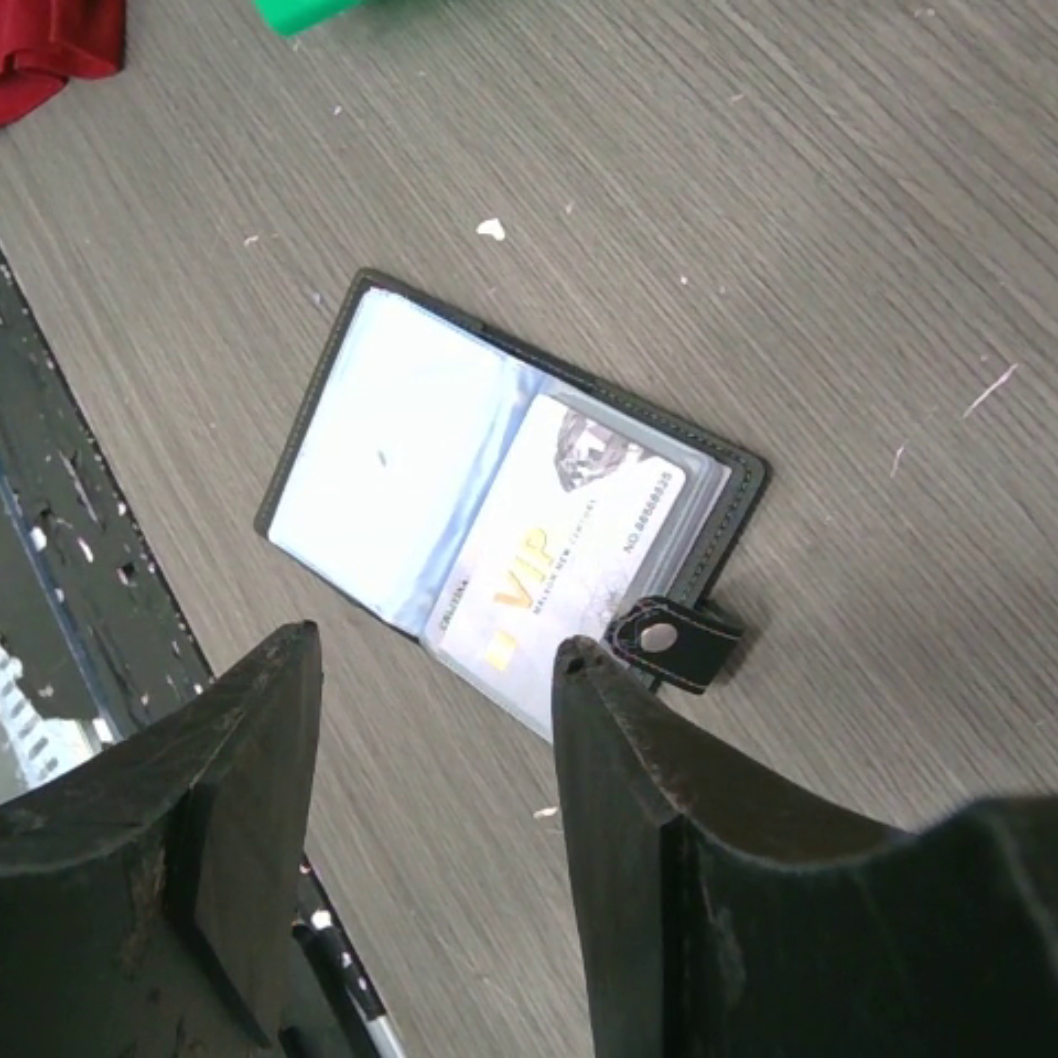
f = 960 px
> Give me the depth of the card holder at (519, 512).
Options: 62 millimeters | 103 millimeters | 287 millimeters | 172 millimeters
287 millimeters
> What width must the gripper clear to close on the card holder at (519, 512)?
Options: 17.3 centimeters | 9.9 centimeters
9.9 centimeters
